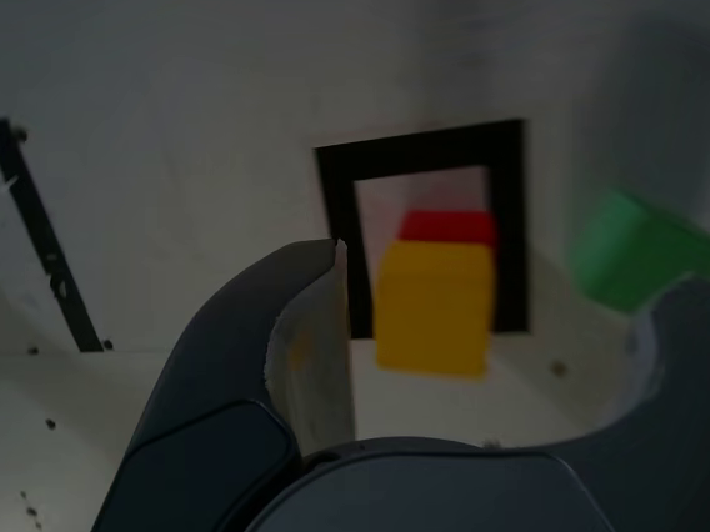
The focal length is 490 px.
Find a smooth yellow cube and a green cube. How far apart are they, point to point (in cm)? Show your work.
Smooth yellow cube: at (435, 294), depth ≈ 18.8 cm
Green cube: at (635, 247), depth ≈ 18.4 cm
Gap in the image plane ≈ 7.8 cm
Depth gap = 18.8 - 18.4 = 0.4 cm
Straight-line distance = √(gap in the image plane² + depth gap²) = √(7.8² + 0.4²) = 7.8 cm
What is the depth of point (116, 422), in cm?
34.9
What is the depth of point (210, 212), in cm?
26.4
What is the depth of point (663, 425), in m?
0.06
